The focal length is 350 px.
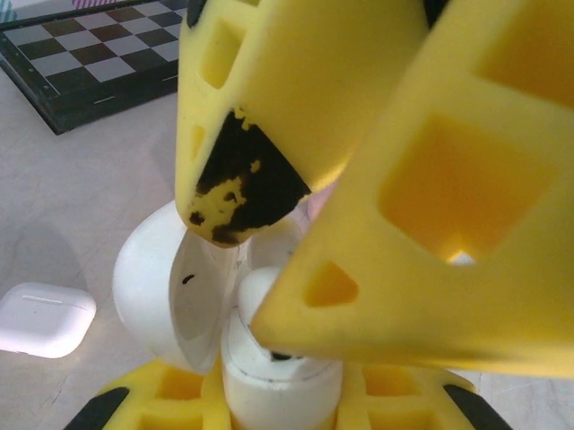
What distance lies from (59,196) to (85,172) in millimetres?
34

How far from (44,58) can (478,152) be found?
47.3cm

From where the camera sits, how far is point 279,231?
75 millimetres

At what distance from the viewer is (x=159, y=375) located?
64 mm

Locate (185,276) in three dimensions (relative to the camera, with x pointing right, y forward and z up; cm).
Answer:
(-1.6, 5.7, -1.0)

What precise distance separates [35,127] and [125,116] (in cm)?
9.0

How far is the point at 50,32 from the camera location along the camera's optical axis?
41.7 centimetres

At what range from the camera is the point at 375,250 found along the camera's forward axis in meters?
0.035

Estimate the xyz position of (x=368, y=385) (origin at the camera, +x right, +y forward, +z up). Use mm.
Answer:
(16, 66, -32)

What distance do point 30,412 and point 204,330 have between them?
0.716 feet

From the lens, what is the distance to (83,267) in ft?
0.879

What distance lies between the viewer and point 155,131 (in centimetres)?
38.0

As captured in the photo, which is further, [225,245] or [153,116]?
[153,116]

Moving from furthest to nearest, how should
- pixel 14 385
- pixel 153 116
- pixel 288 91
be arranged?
pixel 153 116 → pixel 14 385 → pixel 288 91

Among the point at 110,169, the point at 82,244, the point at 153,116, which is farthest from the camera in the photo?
the point at 153,116

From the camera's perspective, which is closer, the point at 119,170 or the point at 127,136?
the point at 119,170

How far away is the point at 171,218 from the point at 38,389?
0.736 ft

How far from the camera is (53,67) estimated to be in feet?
1.210

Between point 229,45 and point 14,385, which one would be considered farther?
point 14,385

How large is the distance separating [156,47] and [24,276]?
296 mm

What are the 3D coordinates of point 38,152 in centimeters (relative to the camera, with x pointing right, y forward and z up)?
(-24.0, 34.3, 6.3)

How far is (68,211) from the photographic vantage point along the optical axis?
0.987 ft

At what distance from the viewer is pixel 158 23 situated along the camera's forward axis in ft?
1.505
